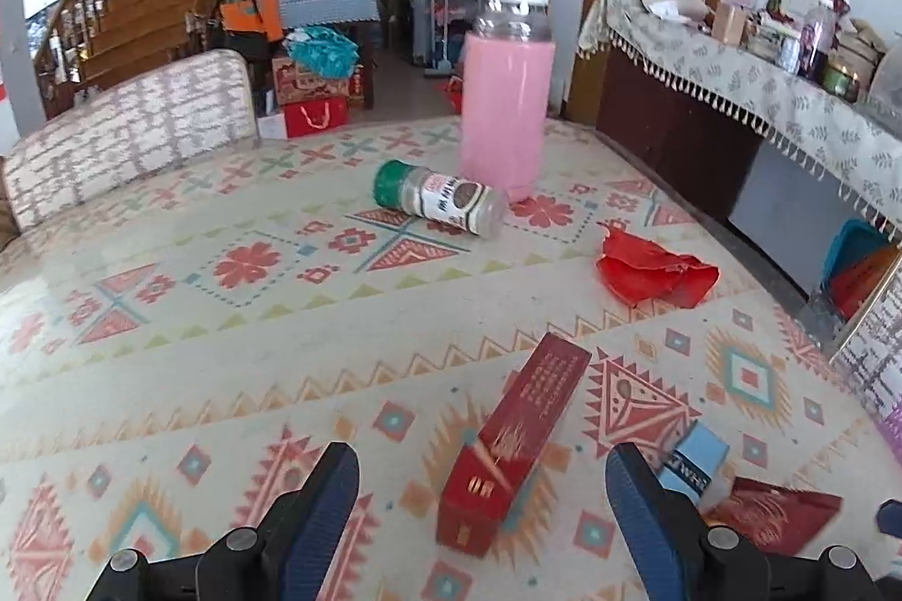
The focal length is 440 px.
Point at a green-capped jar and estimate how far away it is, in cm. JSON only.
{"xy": [439, 198], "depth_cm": 31.2}
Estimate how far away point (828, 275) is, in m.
1.030
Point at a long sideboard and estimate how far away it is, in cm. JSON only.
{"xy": [772, 101], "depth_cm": 80.7}
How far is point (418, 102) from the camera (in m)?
2.634
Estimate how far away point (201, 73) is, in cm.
41.7
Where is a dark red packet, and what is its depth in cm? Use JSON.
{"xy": [772, 514], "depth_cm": 14.9}
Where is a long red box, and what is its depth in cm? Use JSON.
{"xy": [510, 444], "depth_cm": 15.5}
